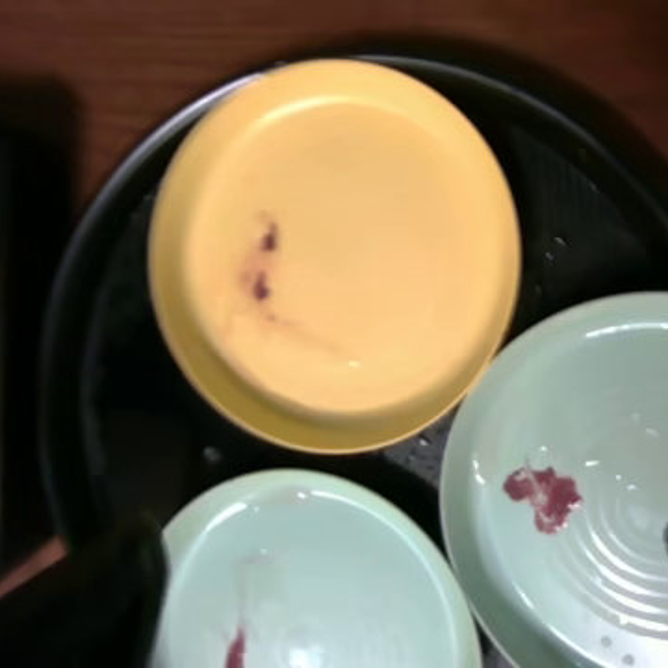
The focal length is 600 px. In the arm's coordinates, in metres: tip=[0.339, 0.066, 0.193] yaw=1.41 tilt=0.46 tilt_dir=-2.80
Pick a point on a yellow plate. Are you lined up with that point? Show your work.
Yellow plate: at (336, 232)
Where the gripper would land: (498, 397)
Gap right in the picture ≈ -0.083 m
Gap up in the picture ≈ 0.080 m
Picture right, in the arm's axes = (cos(yaw), sin(yaw)) = (cos(1.41), sin(1.41)) = (0.160, 0.987)
Picture up, in the arm's axes = (-sin(yaw), cos(yaw)) = (-0.987, 0.160)
Move = gap right × picture right + gap up × picture up = -0.083 × (0.160, 0.987) + 0.080 × (-0.987, 0.160) = (-0.092, -0.069) m
New position = tip + move = (0.339, 0.066) + (-0.092, -0.069) = (0.247, -0.003) m
Distance to move = √((-0.092)² + (-0.069)²) = 0.115 m
Lined up (within 0.02 m)? 0.115 ≥ 0.02, so no
